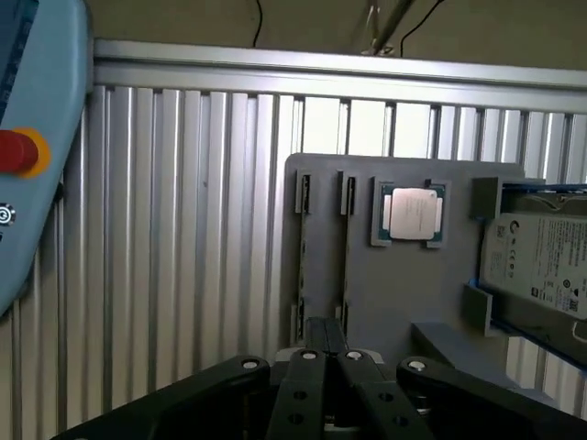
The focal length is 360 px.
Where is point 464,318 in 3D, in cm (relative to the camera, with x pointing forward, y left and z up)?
(31.5, -15.1, -8.3)

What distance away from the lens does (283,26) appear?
1.106 metres

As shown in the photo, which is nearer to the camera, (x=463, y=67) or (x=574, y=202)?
(x=574, y=202)

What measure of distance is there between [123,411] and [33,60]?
0.282m

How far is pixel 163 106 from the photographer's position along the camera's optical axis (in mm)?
306

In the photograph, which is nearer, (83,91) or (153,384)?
(83,91)

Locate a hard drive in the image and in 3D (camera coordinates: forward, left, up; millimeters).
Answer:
[542, 265], at (239, -167, -28)

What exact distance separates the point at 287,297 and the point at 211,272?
7.1 cm

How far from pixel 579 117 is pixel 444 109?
0.406ft

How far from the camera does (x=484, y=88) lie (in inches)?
12.48

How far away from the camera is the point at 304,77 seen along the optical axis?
309 mm

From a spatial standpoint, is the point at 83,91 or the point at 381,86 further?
the point at 381,86

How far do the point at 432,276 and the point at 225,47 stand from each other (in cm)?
26.5

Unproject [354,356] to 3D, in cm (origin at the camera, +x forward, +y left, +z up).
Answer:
(11.1, -1.9, -4.1)

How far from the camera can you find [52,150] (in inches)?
10.34

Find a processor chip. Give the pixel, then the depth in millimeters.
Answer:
[410,212], 297 millimeters

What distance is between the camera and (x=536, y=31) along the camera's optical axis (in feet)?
3.768

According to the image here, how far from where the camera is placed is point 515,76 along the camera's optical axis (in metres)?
0.313

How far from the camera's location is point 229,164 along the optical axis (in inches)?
12.31

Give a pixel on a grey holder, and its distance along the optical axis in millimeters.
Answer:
(385, 294), 316 millimeters
